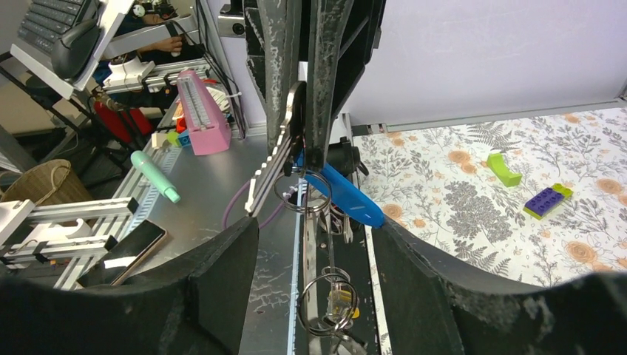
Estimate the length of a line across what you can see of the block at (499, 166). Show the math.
Real span ≈ 8.1 cm
Opposite edges: (488, 155), (517, 184)
Apparent span = √((517 - 488)² + (184 - 155)²) = 41 px
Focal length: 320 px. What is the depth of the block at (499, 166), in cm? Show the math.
Distance from the camera = focal length · real span / apparent span = 320 · 8.1 / 41 = 63.2 cm
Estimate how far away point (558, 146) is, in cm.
68.5
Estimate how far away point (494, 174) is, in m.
0.650
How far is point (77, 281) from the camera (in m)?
0.589
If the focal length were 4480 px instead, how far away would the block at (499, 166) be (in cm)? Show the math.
Distance from the camera = focal length · real span / apparent span = 4480 · 8.1 / 41 = 885.1 cm
